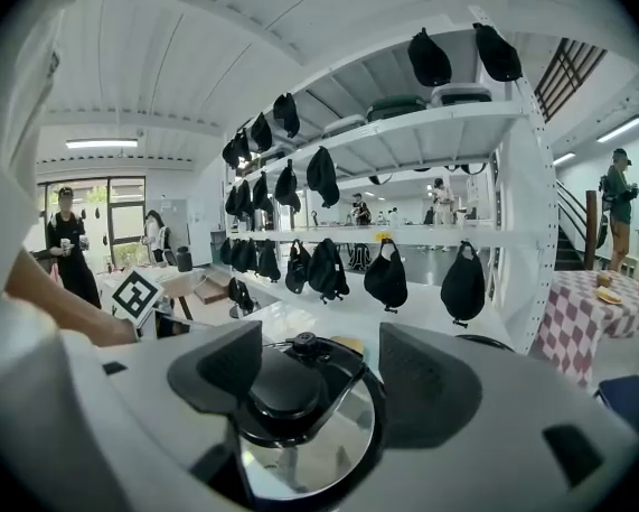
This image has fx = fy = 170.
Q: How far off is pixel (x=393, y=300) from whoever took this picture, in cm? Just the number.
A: 59.0
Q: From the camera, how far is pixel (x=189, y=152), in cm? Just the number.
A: 274.1
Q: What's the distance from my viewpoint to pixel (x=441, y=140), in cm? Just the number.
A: 56.1
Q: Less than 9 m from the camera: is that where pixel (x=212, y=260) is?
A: Yes.
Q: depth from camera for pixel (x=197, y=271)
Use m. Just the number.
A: 1.304
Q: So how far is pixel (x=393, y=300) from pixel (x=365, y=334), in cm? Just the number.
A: 17.0
